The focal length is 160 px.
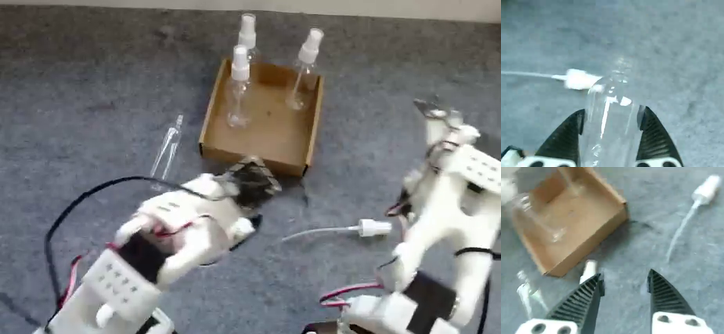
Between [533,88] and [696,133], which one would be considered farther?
[696,133]

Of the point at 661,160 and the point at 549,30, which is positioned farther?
the point at 549,30

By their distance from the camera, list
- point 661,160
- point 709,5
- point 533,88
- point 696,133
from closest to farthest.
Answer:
1. point 661,160
2. point 709,5
3. point 533,88
4. point 696,133

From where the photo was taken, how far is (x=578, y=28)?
16.9 cm

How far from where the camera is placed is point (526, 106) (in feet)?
0.662

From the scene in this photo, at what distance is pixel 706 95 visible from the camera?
0.198 meters

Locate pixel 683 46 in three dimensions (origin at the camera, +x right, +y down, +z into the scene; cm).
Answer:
(7.5, -4.2, 17.6)

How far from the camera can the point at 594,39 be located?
173mm

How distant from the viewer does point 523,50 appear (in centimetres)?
17.7

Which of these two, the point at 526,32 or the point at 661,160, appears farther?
the point at 526,32

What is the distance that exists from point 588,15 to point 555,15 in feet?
0.113

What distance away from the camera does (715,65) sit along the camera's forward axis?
0.184 metres

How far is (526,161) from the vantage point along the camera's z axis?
71 mm

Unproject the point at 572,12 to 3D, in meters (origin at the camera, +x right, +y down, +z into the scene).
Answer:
(-0.045, -0.074, 0.164)

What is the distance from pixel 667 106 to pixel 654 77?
0.149ft

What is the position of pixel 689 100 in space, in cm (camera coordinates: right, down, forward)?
(9.3, 2.2, 20.1)

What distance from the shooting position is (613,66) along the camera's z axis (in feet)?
0.603

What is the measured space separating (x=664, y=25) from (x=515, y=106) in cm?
20.6

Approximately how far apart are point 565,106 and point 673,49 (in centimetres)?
14.9

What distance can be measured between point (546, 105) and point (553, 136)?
126 millimetres

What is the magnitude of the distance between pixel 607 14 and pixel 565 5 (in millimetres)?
43

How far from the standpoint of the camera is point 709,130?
0.716ft

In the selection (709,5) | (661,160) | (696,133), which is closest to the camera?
(661,160)
